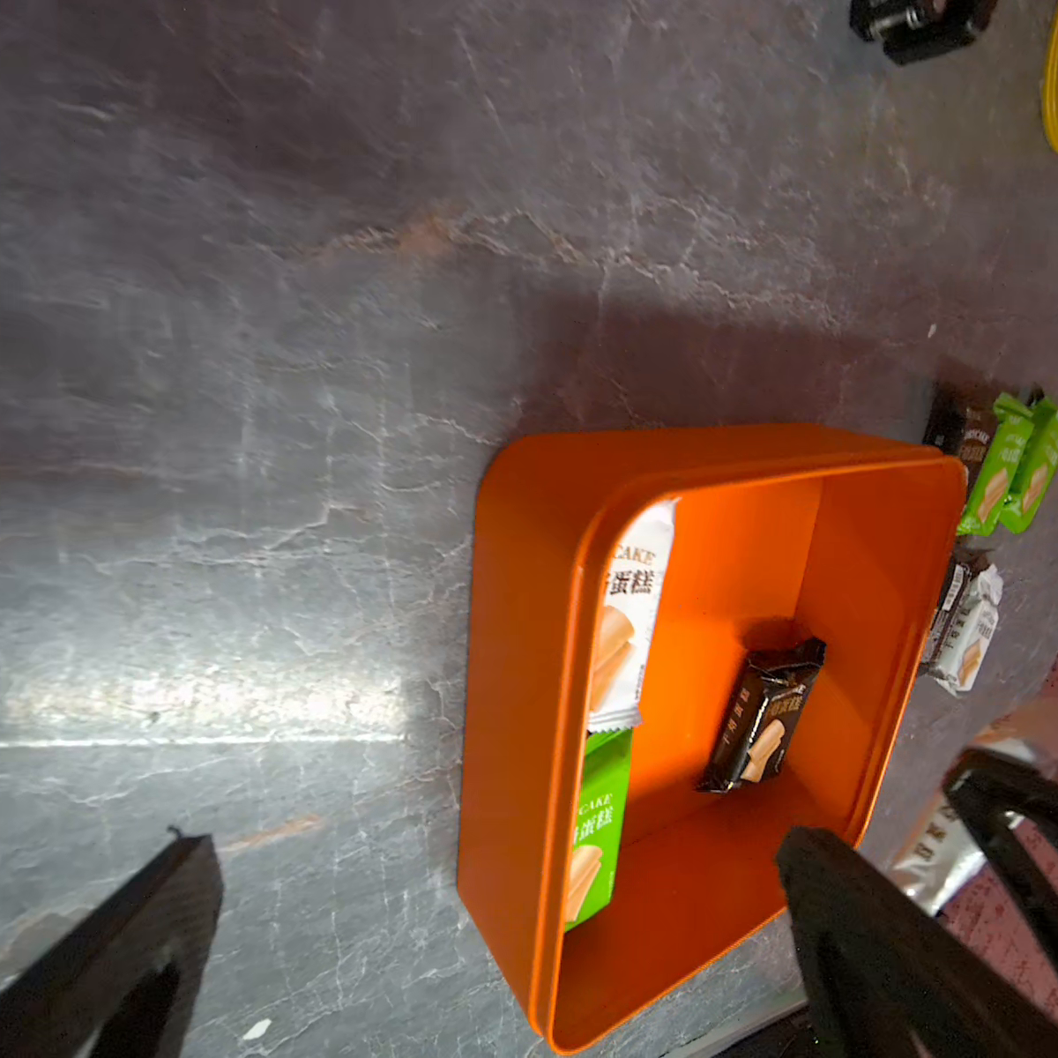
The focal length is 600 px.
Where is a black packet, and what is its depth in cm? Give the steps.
Pixel: (776, 681)
Edges: (733, 789), (788, 650)
Span in the image = sqrt((788 - 733)^2 + (789 - 650)^2) = 149 px
Physical span ≈ 6.7 cm
Depth = focal length * physical span / span in the image = 600 * 6.7 / 149 = 27.0 cm
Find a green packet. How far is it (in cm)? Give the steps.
Pixel: (588, 894)
Edges: (584, 920), (611, 731)
Span in the image = sqrt((611 - 584)^2 + (920 - 731)^2) = 191 px
Physical span ≈ 7.1 cm
Depth = focal length * physical span / span in the image = 600 * 7.1 / 191 = 22.3 cm
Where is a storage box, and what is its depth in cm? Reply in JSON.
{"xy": [817, 516], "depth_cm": 28.1}
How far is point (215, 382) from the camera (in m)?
0.140
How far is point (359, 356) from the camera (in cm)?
15.6
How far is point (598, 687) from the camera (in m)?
0.190
